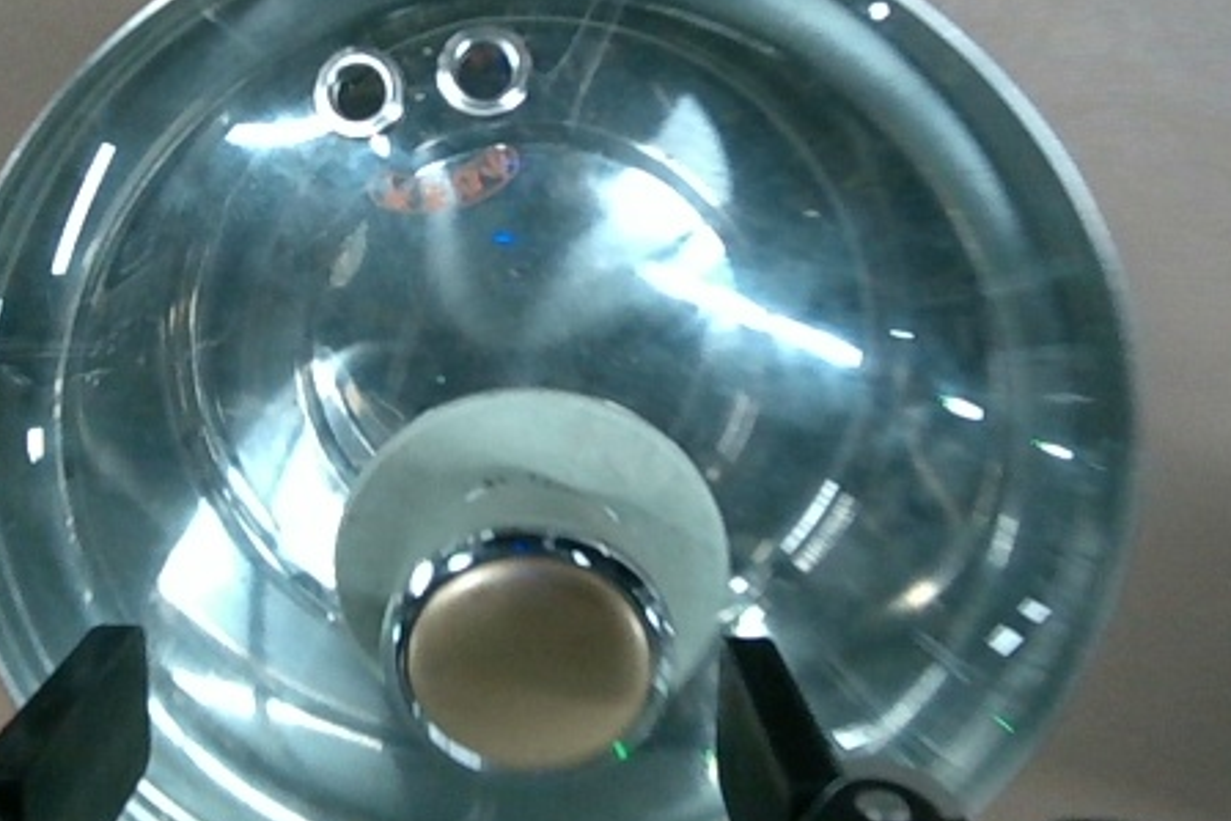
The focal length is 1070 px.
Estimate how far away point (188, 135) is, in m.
0.204
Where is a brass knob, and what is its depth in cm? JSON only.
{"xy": [531, 668], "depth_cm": 15.1}
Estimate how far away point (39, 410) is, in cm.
21.6
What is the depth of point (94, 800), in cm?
13.3
